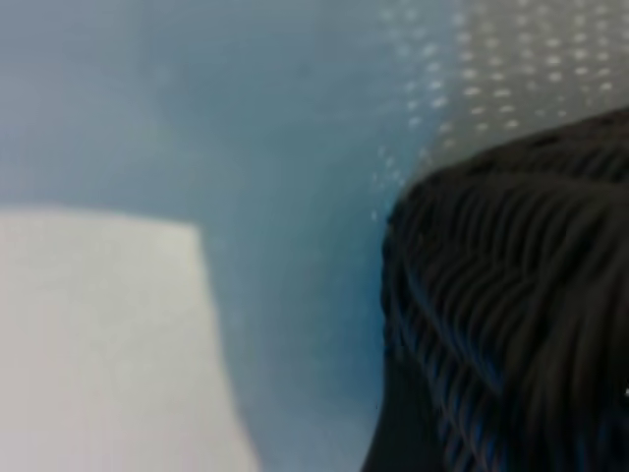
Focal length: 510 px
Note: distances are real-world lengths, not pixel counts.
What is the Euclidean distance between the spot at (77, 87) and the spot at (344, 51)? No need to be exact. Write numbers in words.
sixty-five millimetres
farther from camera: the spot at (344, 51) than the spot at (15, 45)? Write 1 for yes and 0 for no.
1
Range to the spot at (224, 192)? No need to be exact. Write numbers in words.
one hundred thirty-nine millimetres
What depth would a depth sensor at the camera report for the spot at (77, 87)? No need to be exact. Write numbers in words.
one hundred twelve millimetres
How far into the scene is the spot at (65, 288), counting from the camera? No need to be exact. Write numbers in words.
one hundred thirty-one millimetres
